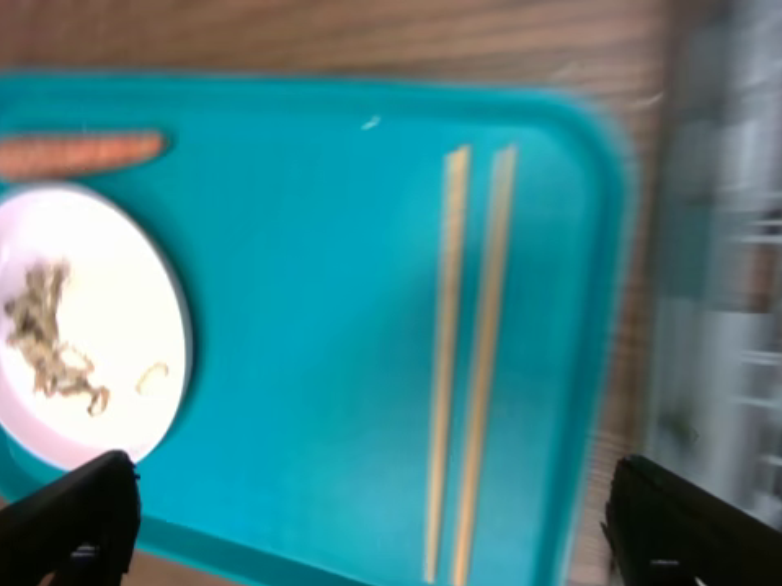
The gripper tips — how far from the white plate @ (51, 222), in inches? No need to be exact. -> approx 13 inches
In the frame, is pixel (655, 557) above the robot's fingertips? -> No.
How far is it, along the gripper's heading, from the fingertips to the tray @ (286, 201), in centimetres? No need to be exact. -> Around 22 centimetres to go.
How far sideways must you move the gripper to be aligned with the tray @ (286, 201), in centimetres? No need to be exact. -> It comes to 5 centimetres to the left.
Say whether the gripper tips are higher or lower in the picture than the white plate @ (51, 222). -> In the picture, the gripper tips appear lower than the white plate @ (51, 222).
